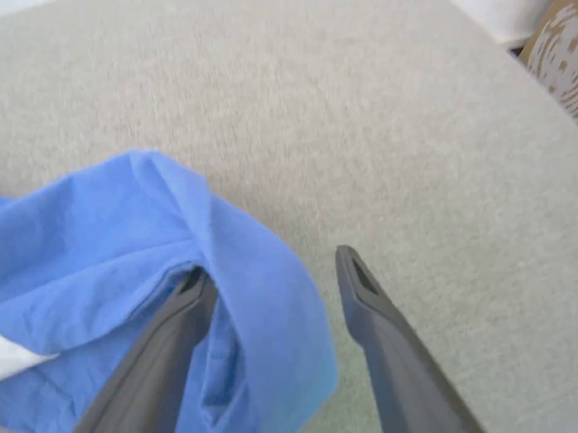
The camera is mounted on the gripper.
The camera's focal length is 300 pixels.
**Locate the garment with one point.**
(75, 241)

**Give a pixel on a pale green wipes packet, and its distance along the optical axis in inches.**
I don't see a pale green wipes packet.

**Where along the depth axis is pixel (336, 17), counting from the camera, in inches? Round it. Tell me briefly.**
11 inches or so.

